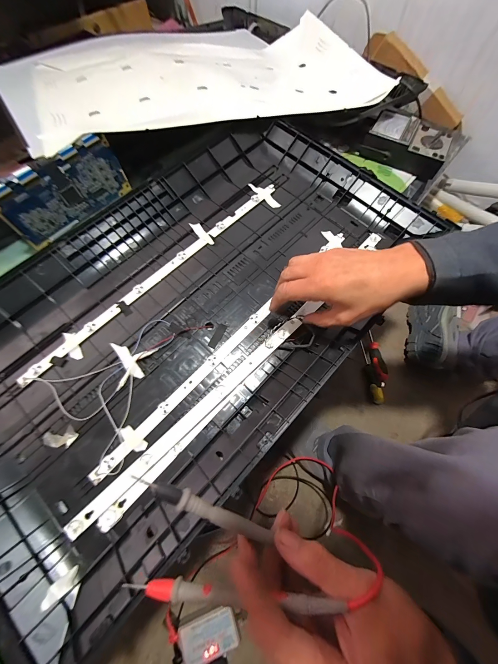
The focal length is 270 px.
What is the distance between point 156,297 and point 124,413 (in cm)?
17.0

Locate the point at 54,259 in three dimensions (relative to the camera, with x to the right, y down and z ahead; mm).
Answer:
(-284, -106, 388)

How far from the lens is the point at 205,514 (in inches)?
7.04

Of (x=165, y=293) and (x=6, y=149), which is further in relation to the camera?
(x=6, y=149)

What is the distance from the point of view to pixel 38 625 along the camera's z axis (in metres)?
0.25

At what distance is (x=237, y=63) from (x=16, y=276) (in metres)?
0.69

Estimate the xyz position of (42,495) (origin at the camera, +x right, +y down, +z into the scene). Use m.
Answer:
(-0.237, 0.188, 0.305)

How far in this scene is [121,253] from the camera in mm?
422

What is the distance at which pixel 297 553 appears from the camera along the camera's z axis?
0.18 meters

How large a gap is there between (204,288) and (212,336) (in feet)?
0.26

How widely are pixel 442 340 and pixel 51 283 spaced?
0.77 metres

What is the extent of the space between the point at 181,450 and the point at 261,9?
1.17 metres

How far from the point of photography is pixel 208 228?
449 mm

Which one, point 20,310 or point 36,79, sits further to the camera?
point 36,79

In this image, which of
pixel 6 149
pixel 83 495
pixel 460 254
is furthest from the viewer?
pixel 6 149

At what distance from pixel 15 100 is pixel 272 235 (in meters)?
0.56

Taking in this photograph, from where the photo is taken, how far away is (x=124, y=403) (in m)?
0.34

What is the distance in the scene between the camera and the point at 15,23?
735mm

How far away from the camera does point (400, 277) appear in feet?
0.88

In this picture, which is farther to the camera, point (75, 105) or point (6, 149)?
point (6, 149)

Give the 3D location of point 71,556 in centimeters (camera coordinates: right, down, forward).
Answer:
(-18.9, 23.8, 28.1)

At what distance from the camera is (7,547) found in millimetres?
271

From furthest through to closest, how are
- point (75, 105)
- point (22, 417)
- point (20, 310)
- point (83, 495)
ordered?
point (75, 105)
point (20, 310)
point (22, 417)
point (83, 495)
